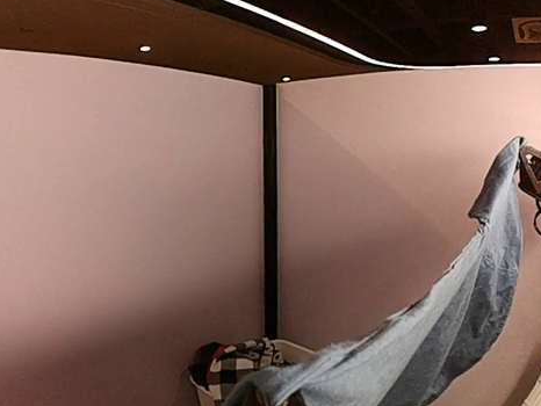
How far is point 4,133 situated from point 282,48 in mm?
3676

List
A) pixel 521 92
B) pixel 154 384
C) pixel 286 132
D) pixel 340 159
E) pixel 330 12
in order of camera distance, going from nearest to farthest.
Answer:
pixel 521 92, pixel 154 384, pixel 340 159, pixel 286 132, pixel 330 12

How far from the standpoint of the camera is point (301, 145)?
1108 mm

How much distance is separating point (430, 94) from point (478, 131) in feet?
0.489

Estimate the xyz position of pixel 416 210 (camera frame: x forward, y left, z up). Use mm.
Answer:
(935, -357, -20)

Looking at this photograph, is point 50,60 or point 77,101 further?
point 77,101

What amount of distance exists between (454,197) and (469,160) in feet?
0.312

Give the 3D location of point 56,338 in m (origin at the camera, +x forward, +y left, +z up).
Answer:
(0.681, 0.422, -0.272)

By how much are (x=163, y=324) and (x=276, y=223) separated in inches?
18.22

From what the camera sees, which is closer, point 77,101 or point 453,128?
point 77,101

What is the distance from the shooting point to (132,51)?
350.0 cm

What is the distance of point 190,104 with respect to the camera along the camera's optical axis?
3.017 ft

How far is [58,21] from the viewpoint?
2.590 meters

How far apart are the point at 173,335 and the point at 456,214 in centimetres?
74.5

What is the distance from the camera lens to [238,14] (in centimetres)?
321.8

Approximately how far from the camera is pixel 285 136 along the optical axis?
113.8 centimetres

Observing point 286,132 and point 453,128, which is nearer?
point 453,128

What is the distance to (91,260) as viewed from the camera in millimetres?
743

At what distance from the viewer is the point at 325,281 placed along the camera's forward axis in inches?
43.80

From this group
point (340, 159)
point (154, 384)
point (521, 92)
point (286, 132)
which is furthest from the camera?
point (286, 132)

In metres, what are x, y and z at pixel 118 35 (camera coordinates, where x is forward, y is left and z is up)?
(3.107, 1.330, 1.462)

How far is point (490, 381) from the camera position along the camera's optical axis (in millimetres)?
835

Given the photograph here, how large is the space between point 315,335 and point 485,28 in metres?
3.563
